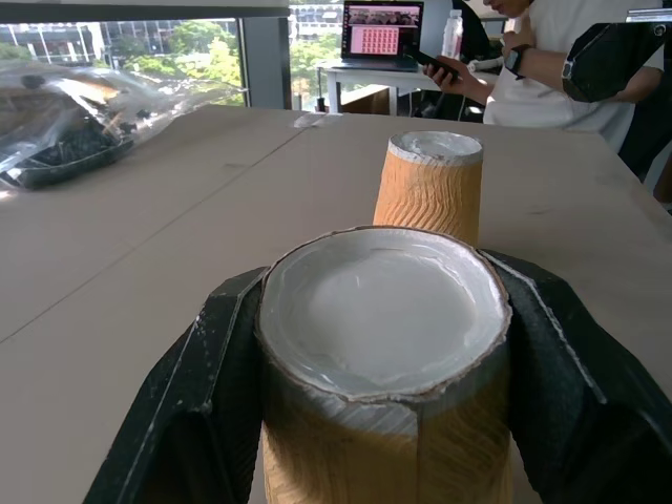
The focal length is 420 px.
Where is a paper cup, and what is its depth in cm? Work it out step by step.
Pixel: (383, 320)
Edges: (267, 365), (507, 365)
Apparent size = 507 - 267 = 240 px
True size ≈ 4.0 cm
Depth = focal length × true size / apparent size = 420 × 4.0 / 240 = 7.0 cm
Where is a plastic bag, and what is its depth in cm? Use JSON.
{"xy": [70, 121], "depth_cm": 40.8}
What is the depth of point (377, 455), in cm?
6.4
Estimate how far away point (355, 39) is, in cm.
144.3
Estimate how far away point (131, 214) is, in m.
0.34
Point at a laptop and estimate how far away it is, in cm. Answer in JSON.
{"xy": [379, 28], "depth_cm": 141.6}
